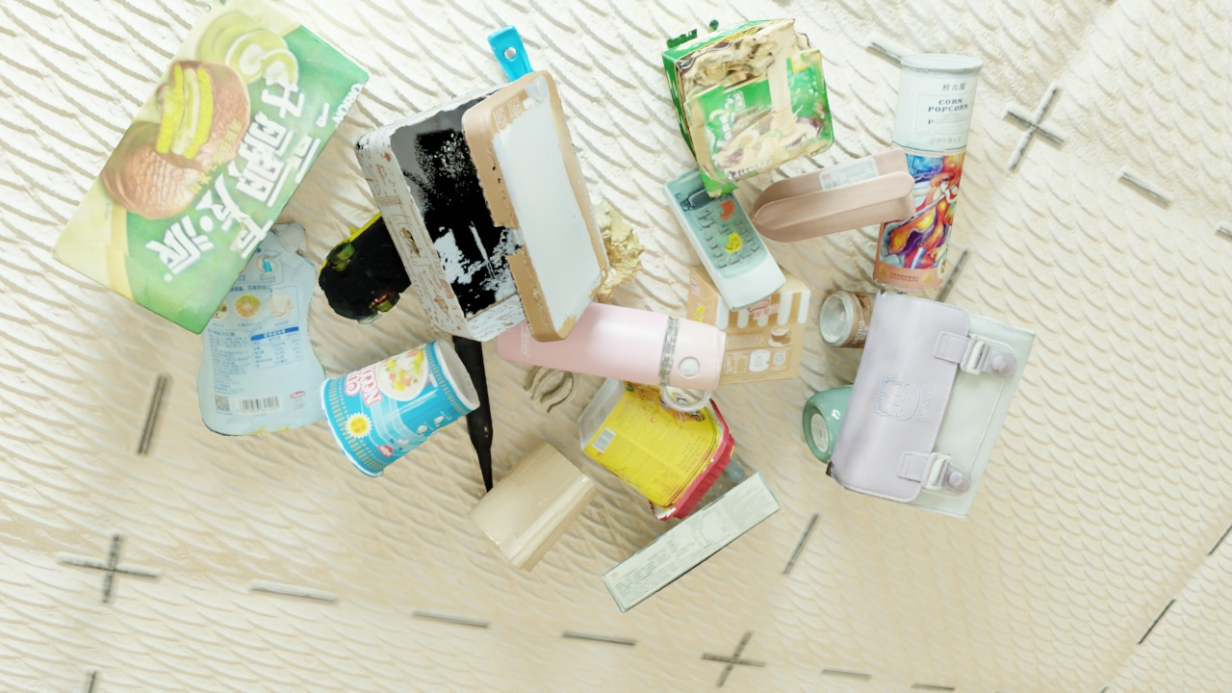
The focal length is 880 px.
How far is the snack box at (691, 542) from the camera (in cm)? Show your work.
Edge pixels: (611, 595), (769, 489)
Physical size across the line of sight ≈ 19.6 cm
Apparent size = √((769 − 611)² + (595 − 489)²) = 190 px
Depth = focal length × physical size ÷ apparent size = 880 × 19.6 ÷ 190 = 90.8 cm
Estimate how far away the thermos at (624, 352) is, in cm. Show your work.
Edge pixels: (502, 333), (722, 371)
Physical size across the line of sight ≈ 20.1 cm
Apparent size = √((722 − 502)² + (371 − 333)²) = 223 px
Depth = focal length × physical size ÷ apparent size = 880 × 20.1 ÷ 223 = 79.3 cm
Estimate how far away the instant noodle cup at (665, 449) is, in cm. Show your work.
Edge pixels: (597, 391), (715, 481)
Physical size across the line of sight ≈ 14.7 cm
Apparent size = √((715 − 597)² + (481 − 391)²) = 148 px
Depth = focal length × physical size ÷ apparent size = 880 × 14.7 ÷ 148 = 87.4 cm
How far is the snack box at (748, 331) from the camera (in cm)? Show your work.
Edge pixels: (685, 312), (809, 312)
Physical size across the line of sight ≈ 11.9 cm
Apparent size = 809 − 685 = 124 px
Depth = focal length × physical size ÷ apparent size = 880 × 11.9 ÷ 124 = 84.5 cm
